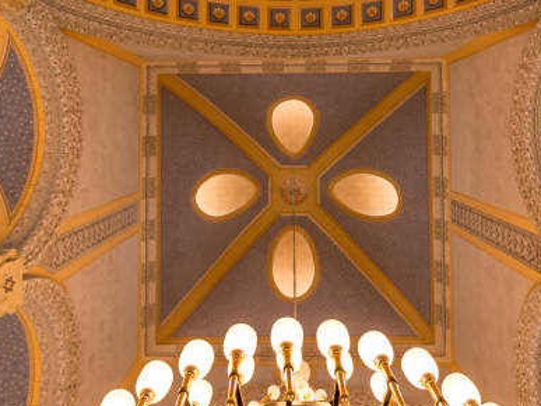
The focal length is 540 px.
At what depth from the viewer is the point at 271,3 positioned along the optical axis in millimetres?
7443

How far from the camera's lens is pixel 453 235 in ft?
26.0

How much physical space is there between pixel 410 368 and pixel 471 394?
0.40 meters

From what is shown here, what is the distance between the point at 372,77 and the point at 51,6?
14.7 feet

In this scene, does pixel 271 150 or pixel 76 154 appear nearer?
pixel 76 154

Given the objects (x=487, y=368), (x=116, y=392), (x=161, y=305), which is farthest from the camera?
(x=161, y=305)

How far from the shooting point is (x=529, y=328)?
19.9ft

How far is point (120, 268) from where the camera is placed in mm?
7723

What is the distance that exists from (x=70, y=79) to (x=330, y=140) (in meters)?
4.01

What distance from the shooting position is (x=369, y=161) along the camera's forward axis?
27.5ft

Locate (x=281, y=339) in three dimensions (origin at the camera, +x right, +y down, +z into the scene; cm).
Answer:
(7, 89, 353)

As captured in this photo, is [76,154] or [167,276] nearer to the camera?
[76,154]

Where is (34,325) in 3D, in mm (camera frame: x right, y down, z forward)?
(-2679, 1387, 6182)

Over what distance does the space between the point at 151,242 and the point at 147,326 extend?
127cm

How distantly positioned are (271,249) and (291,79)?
8.98 ft

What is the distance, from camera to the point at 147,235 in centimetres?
829

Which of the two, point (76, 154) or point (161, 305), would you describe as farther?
point (161, 305)

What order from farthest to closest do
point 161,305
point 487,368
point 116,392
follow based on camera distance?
1. point 161,305
2. point 487,368
3. point 116,392

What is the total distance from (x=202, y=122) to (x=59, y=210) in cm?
292

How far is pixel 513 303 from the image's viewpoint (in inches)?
254

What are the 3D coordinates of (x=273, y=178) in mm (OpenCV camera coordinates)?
(48, -394, 8599)

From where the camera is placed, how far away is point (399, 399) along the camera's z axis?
10.7 ft

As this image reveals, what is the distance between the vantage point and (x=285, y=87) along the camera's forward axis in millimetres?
8161
